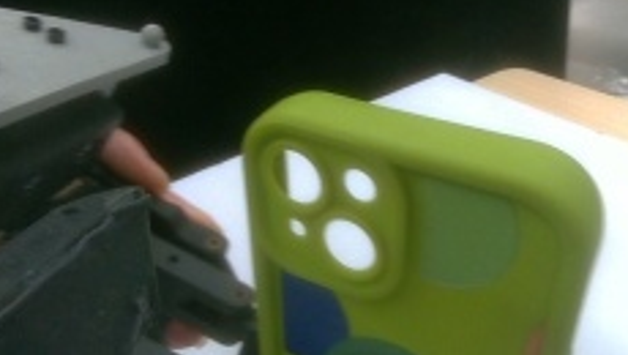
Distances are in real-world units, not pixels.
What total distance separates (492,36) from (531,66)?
0.14m

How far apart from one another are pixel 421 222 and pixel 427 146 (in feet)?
0.05

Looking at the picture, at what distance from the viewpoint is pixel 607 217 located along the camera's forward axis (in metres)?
0.35

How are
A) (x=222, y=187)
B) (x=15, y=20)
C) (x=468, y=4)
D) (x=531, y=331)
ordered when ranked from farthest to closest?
(x=468, y=4), (x=222, y=187), (x=15, y=20), (x=531, y=331)

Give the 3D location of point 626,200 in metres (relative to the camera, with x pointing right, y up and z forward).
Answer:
(0.204, -0.015, 0.365)

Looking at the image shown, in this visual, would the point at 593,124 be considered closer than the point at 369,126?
No

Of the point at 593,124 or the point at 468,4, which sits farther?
the point at 468,4

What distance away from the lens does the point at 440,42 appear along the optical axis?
4.967 ft

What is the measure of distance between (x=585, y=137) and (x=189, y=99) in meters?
0.67

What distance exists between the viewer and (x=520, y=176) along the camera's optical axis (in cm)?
9.6

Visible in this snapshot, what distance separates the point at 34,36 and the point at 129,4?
762 mm

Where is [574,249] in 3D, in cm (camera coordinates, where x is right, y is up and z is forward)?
(4.4, -1.2, 9.5)

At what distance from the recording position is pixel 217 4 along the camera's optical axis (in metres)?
0.97

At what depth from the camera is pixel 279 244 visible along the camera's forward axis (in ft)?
0.44

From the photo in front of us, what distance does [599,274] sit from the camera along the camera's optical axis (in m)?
0.32

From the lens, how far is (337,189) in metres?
0.12

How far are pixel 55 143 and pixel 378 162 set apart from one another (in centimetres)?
8.9

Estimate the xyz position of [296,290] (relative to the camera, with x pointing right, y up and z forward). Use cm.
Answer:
(-0.4, -2.6, 14.1)

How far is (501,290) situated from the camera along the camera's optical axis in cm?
10.7

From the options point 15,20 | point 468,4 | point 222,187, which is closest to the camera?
point 15,20

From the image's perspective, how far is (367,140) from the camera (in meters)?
0.11

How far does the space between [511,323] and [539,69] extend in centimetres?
147.9

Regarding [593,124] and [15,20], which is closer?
[15,20]
